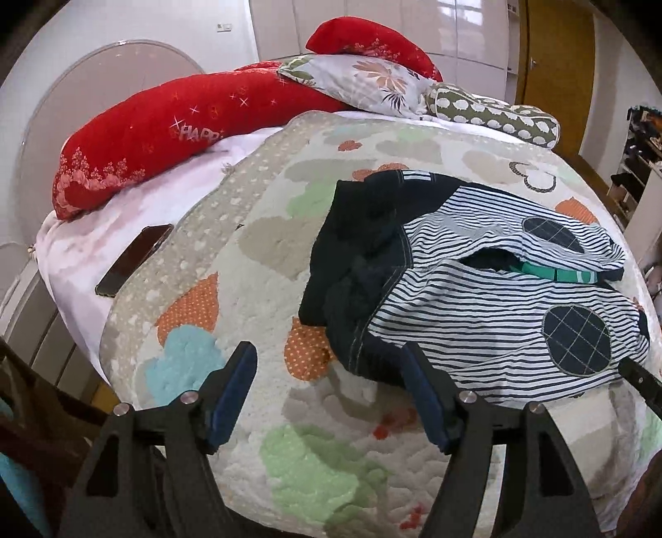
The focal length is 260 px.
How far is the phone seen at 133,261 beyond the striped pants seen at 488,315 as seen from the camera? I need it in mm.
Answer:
Approx. 107 mm
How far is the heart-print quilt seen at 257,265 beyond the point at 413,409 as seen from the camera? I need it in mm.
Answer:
Approx. 108 mm
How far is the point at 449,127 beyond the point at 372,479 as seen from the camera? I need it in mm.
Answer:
Approx. 398 mm
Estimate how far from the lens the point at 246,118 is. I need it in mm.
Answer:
Approx. 544 mm
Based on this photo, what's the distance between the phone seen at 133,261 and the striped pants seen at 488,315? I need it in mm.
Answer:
Approx. 451 mm
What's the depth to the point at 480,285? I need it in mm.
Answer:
Approx. 205 mm
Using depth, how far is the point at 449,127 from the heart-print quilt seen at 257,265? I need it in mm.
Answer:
Approx. 613 mm
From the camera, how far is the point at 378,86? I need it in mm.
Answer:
Approx. 528 mm
